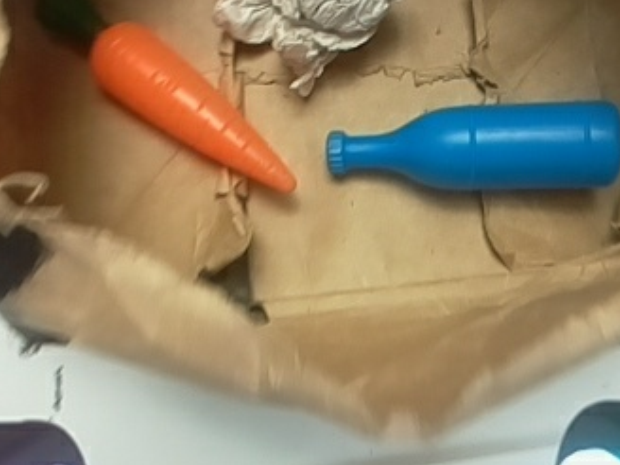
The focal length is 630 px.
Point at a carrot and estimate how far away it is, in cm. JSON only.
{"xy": [137, 68], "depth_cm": 23.2}
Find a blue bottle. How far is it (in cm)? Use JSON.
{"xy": [552, 144], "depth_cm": 22.7}
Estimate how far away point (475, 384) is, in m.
0.126
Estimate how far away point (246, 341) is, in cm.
13.0
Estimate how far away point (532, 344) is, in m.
0.129
